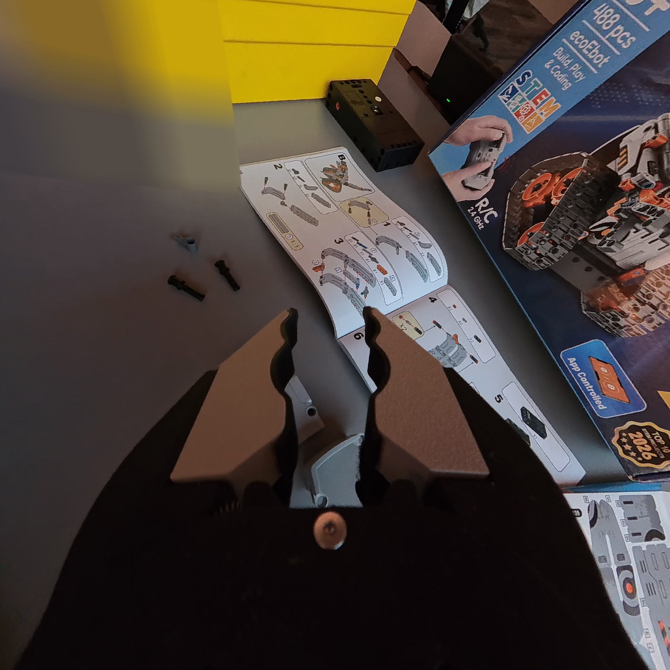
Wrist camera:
| the spot at <8, 574> distance from lens | 5 inches. |
| viewer distance to the spot at <59, 346> | 6 inches. |
| the spot at <656, 284> z distance from camera | 7 inches. |
